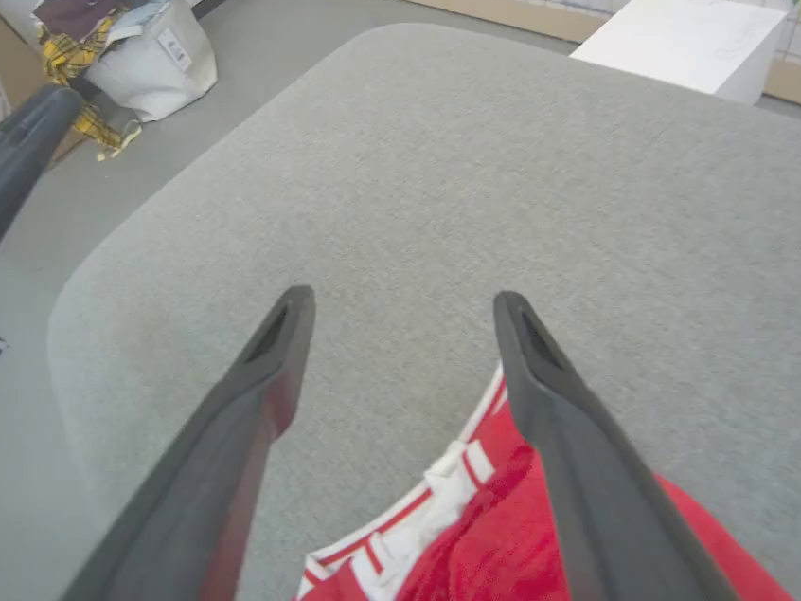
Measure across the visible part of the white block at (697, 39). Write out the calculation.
True size: about 23.3 cm
Endpoints: (612, 17), (771, 59)
Size in the image = sqrt((771 - 612)^2 + (59 - 17)^2) = 164 px
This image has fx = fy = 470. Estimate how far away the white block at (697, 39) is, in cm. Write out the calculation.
Distance = focal length * true size / size in the image = 470 * 23.3 / 164 = 66.8 cm
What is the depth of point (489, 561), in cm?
17.6
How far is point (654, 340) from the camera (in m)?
0.226
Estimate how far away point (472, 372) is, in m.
0.247
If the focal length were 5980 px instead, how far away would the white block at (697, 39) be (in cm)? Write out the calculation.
Distance = focal length * true size / size in the image = 5980 * 23.3 / 164 = 849.6 cm
